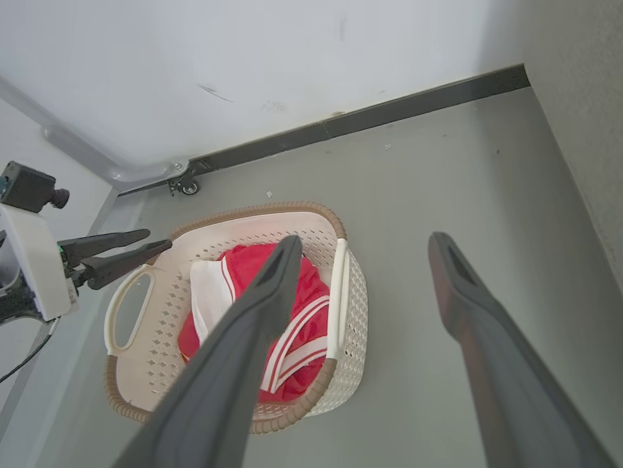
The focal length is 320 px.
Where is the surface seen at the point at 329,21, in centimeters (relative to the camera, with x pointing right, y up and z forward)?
(2.7, 30.6, 45.5)

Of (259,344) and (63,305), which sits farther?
(63,305)

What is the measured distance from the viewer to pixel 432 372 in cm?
37.4

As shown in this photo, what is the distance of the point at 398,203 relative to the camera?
0.509 metres

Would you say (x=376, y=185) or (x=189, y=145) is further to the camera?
(x=189, y=145)

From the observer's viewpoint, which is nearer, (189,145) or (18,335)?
(18,335)

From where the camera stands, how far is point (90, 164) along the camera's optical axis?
0.714m

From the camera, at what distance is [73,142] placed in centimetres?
68.4

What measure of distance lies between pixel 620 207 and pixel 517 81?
0.388 meters

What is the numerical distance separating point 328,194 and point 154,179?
396 mm

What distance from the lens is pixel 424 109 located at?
0.565 meters

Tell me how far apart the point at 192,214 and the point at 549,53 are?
67.9cm

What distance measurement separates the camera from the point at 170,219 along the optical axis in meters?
0.760

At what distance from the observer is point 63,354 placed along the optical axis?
25.23 inches

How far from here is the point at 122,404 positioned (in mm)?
354

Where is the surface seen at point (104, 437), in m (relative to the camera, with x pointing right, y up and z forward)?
(-0.336, -0.331, 0.546)

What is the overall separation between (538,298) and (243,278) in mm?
377

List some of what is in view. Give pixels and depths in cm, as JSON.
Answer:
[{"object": "caster", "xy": [188, 187], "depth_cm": 74.3}, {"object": "clothing", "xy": [311, 289], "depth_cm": 41.3}, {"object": "basket", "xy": [146, 364], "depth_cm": 43.7}, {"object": "black baseboard", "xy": [386, 110], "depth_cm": 57.8}]
